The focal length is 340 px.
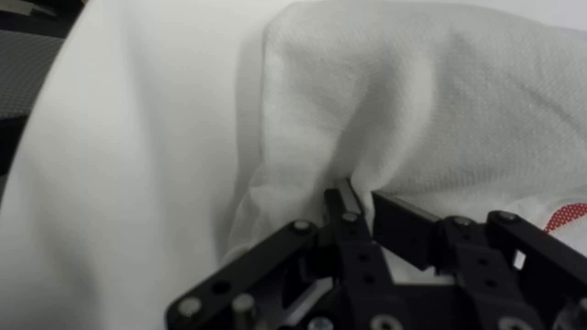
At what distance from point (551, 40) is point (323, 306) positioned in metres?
0.15

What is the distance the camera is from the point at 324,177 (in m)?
0.17

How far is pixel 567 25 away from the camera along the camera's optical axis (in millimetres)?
152

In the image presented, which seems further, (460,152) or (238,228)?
(238,228)

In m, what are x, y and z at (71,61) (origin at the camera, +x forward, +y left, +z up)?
(0.170, 0.113, 0.053)

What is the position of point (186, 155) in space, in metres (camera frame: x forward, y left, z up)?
(0.176, 0.057, 0.006)

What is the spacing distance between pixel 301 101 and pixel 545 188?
0.12 metres

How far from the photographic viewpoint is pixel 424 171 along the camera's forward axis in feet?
0.51

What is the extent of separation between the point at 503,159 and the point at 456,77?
0.138ft

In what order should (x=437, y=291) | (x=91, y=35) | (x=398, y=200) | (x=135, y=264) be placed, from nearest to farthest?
1. (x=437, y=291)
2. (x=398, y=200)
3. (x=91, y=35)
4. (x=135, y=264)

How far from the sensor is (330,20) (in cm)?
14.8

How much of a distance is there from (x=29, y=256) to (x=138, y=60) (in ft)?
0.43

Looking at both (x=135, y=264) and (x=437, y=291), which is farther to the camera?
(x=135, y=264)

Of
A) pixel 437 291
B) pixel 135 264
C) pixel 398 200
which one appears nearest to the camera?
pixel 437 291

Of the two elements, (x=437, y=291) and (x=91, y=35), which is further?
(x=91, y=35)

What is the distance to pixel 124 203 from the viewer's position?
18.3cm

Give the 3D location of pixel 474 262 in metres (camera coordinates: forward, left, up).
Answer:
(0.095, -0.050, -0.027)

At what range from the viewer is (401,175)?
0.509ft

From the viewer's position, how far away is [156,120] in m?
0.17

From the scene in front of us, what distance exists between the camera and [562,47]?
14.2cm

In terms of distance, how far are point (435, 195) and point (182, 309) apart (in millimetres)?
122

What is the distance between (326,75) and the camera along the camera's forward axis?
152mm
